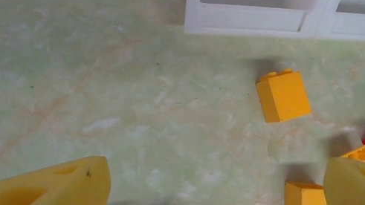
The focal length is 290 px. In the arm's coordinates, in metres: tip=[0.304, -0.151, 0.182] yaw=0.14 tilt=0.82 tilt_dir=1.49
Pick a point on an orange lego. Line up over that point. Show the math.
Orange lego: at (284, 96)
Going straight down, the gripper lands at: (172, 149)
Gap right in the picture ~ 0.090 m
Gap up in the picture ~ 0.045 m
Picture right, in the arm's axes = (cos(yaw), sin(yaw)) = (cos(0.14), sin(0.14)) = (0.990, 0.140)
Picture up, in the arm's axes = (-sin(yaw), cos(yaw)) = (-0.140, 0.990)
Move = gap right * picture right + gap up * picture up = 0.090 * (0.990, 0.140) + 0.045 * (-0.140, 0.990) = (0.083, 0.057) m
New position = tip + move = (0.304, -0.151) + (0.083, 0.057) = (0.387, -0.094) m
Length of the move = sqrt(0.083**2 + 0.057**2) = 0.101 m
Lined up already (within 0.02 m)? 0.101 >= 0.02, so no
